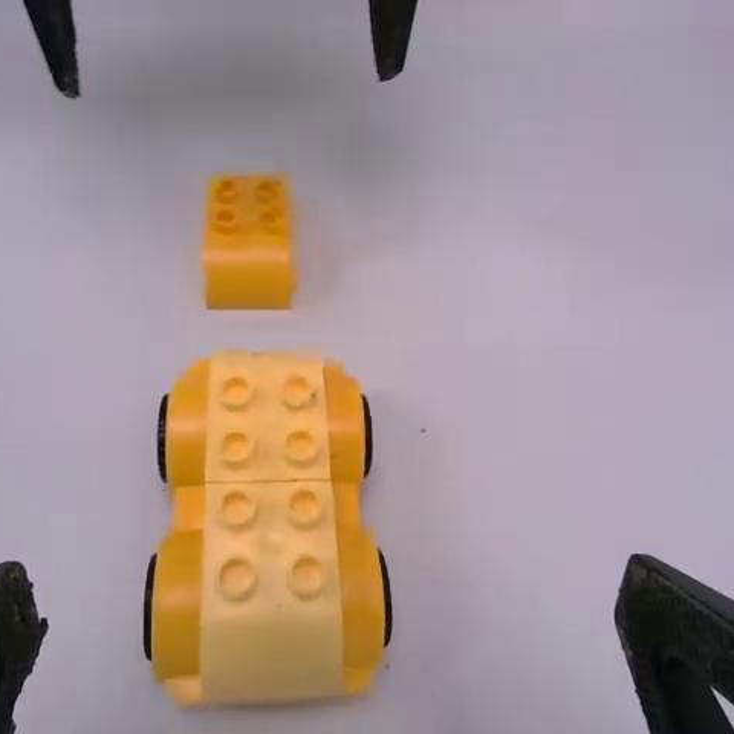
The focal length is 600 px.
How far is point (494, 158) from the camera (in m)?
0.285
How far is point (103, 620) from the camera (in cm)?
16.2
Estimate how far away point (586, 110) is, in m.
0.314
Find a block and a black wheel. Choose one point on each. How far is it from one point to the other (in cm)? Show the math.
Block: at (248, 245), depth ≈ 21.2 cm
Black wheel: at (387, 595), depth ≈ 14.7 cm
Difference across the image ≈ 10.8 cm
Depth difference = 21.2 - 14.7 = 6.5 cm
Straight-line distance = √(difference across the image² + depth difference²) = √(10.8² + 6.5²) = 12.6 cm
